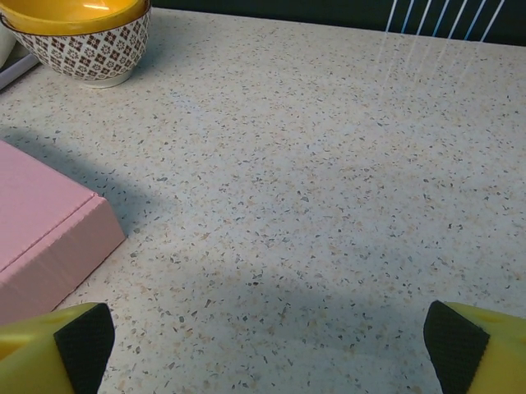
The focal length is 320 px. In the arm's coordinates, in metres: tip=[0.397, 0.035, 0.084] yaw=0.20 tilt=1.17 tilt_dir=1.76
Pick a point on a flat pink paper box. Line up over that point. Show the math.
Flat pink paper box: pixel (40, 237)
Going straight down, the gripper lands at: (264, 378)
Error right in the picture ≈ -0.106 m
Error up in the picture ≈ 0.049 m
Picture right, in the arm's axes = (cos(yaw), sin(yaw)) = (cos(0.20), sin(0.20)) = (0.980, 0.199)
Picture up, in the arm's axes = (-sin(yaw), cos(yaw)) = (-0.199, 0.980)
Move = error right * picture right + error up * picture up = -0.106 * (0.980, 0.199) + 0.049 * (-0.199, 0.980) = (-0.114, 0.027) m
Target = tip + move = (0.397, 0.035) + (-0.114, 0.027) = (0.283, 0.062) m
Length of the move = sqrt((-0.114)^2 + 0.027^2) = 0.117 m
Already lined up (within 0.02 m)? 0.117 >= 0.02, so no
